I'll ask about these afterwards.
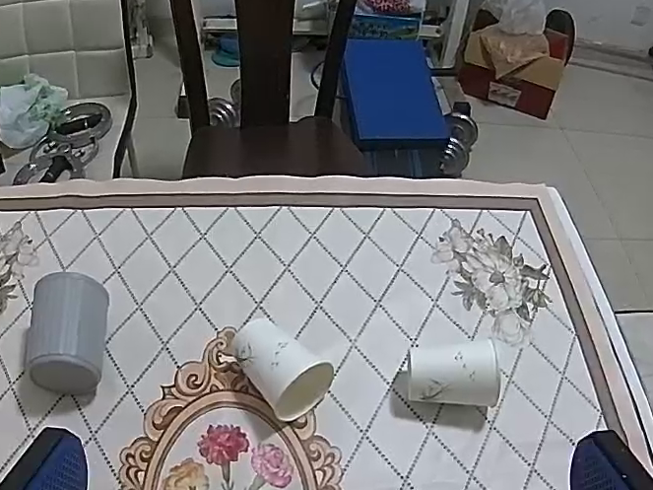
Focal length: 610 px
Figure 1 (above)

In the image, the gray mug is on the left.
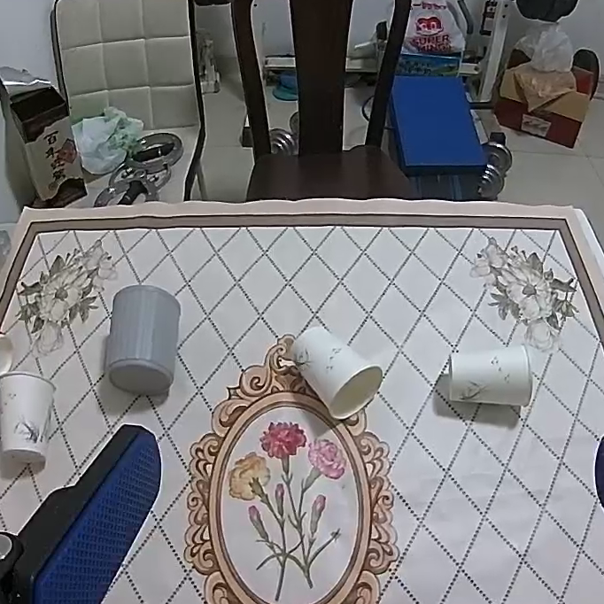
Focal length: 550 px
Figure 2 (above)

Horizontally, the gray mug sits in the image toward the left.
